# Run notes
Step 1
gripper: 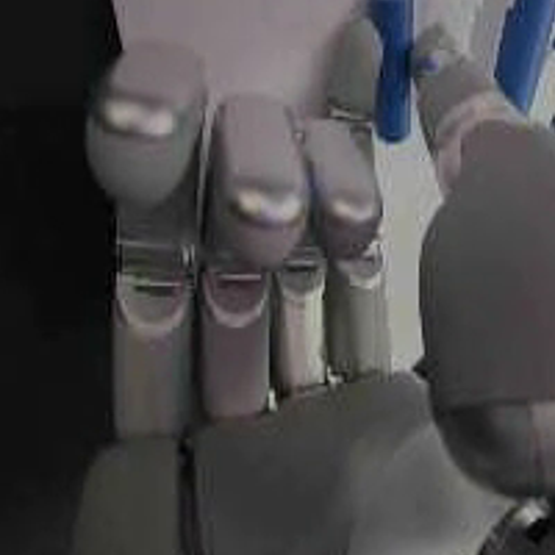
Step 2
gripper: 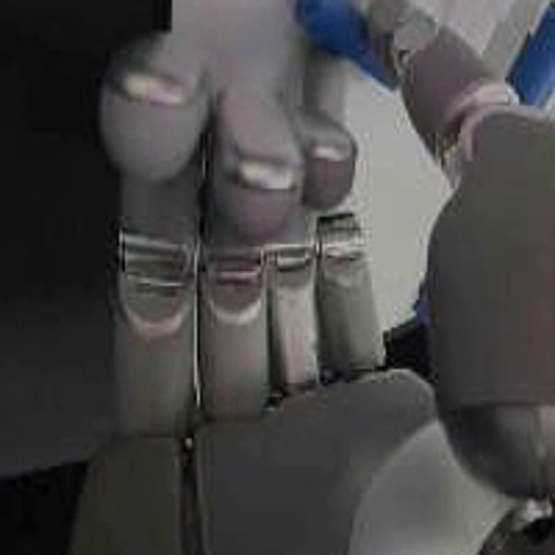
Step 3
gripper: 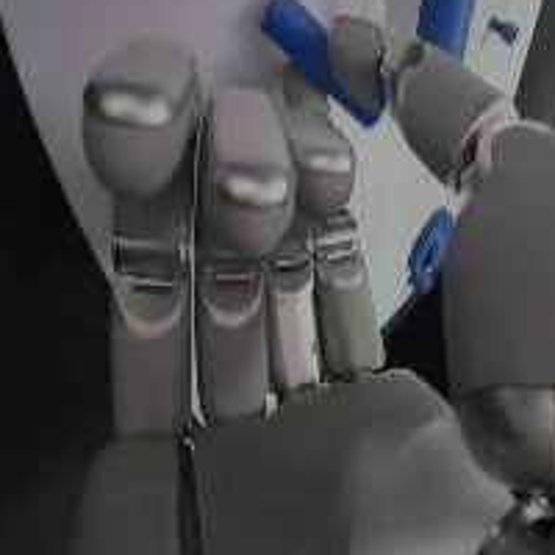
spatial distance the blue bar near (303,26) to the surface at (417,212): 215 millimetres
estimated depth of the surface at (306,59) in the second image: 128 millimetres
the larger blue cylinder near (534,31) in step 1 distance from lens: 120 millimetres
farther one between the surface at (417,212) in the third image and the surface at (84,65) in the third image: the surface at (417,212) in the third image
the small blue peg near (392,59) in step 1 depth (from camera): 119 millimetres
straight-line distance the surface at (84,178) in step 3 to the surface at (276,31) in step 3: 76 millimetres
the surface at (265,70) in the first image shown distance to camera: 108 millimetres
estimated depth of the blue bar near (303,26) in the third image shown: 114 millimetres
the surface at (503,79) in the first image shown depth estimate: 142 millimetres
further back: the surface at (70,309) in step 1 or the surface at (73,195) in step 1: the surface at (70,309) in step 1
